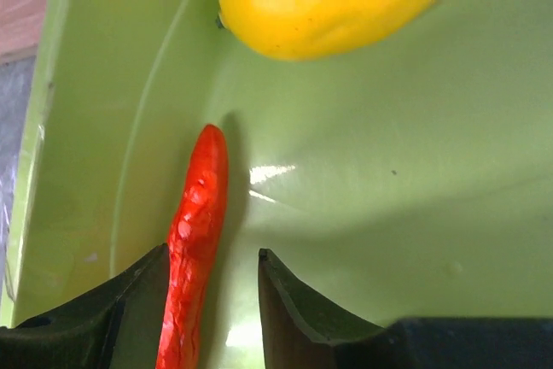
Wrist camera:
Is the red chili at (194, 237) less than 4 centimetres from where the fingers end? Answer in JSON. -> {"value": true}
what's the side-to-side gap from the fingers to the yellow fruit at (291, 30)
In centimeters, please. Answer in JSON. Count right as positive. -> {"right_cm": 2.6}
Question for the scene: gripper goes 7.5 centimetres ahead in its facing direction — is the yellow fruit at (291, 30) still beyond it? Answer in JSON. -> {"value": false}
